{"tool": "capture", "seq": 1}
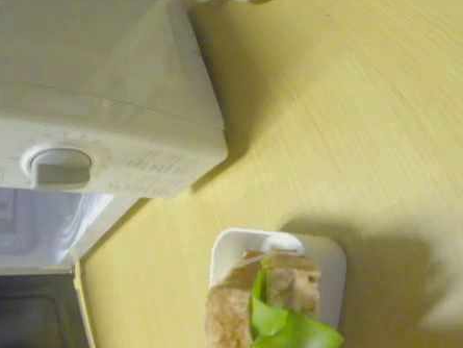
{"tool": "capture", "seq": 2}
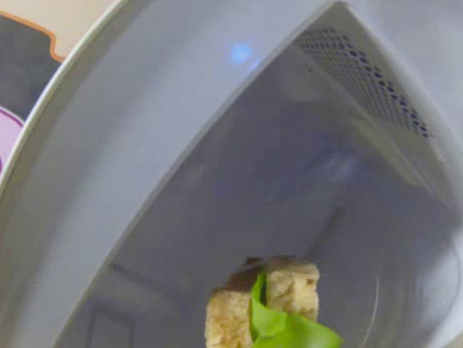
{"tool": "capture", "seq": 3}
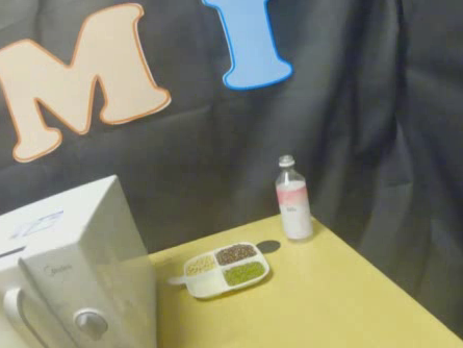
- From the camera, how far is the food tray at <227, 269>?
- 60.8 cm.
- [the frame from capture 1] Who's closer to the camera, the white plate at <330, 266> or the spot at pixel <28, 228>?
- The white plate at <330, 266>.
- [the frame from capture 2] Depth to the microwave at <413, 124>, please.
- 11.8 cm.
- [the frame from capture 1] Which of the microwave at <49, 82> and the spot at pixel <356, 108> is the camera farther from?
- The spot at pixel <356, 108>.
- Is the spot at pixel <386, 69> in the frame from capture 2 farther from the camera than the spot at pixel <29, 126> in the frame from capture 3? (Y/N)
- N.
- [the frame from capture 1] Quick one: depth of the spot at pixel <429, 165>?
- 16.2 cm.
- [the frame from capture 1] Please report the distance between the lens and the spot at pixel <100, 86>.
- 19.8 cm.
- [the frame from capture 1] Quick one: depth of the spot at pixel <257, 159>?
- 26.0 cm.
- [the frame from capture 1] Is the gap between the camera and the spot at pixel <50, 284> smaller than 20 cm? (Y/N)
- N.
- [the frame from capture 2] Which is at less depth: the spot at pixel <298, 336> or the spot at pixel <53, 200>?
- The spot at pixel <53, 200>.
